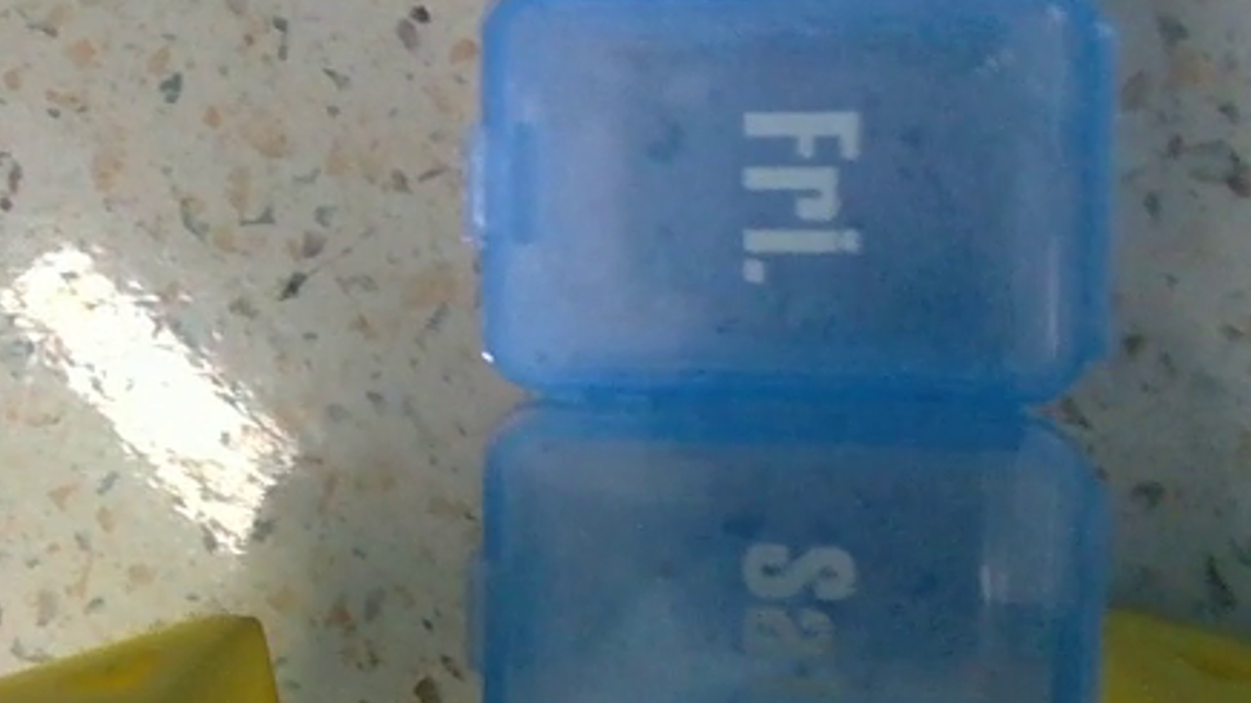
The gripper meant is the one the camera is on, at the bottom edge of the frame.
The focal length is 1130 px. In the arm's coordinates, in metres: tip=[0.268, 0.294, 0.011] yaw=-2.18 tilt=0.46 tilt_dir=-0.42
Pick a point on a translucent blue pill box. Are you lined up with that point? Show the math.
Translucent blue pill box: pixel (810, 618)
Going straight down, the gripper lands at: (663, 672)
Gap right in the image ≈ 0.011 m
Gap up in the image ≈ 0.010 m
Image right, in the arm's axes = (cos(yaw), sin(yaw)) = (cos(-2.18), sin(-2.18)) = (-0.572, -0.820)
Image up, in the arm's axes = (-sin(yaw), cos(yaw)) = (0.820, -0.572)
Move = gap right × image right + gap up × image up = 0.011 × (-0.572, -0.820) + 0.010 × (0.820, -0.572) = (0.002, -0.015) m
Target = tip + move = (0.268, 0.294) + (0.002, -0.015) = (0.270, 0.279) m
Distance to move = √(0.002² + (-0.015)²) = 0.015 m
Lined up (within 0.02 m)? 0.015 < 0.02, so yes
